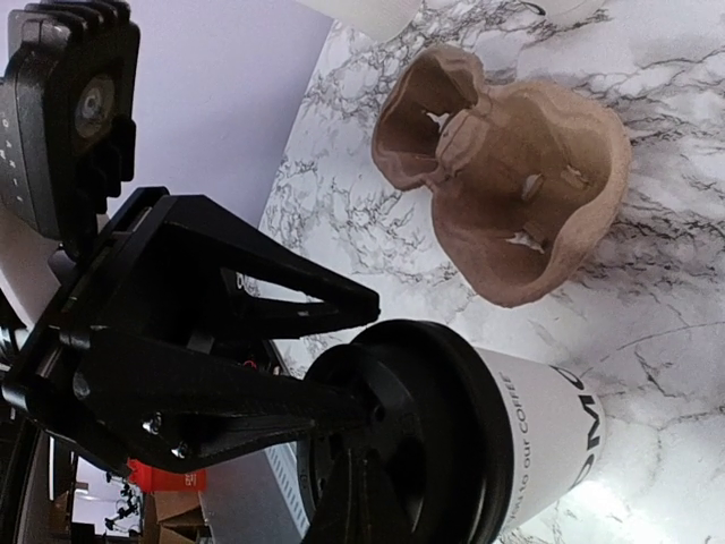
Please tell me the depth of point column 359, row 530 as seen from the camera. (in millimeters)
61
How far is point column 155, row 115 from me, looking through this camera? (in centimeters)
57.9
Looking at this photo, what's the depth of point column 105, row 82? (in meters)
0.069
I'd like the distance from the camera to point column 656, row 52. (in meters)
0.143
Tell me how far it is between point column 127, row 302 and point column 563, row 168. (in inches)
8.4
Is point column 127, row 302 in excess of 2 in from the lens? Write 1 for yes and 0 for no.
1
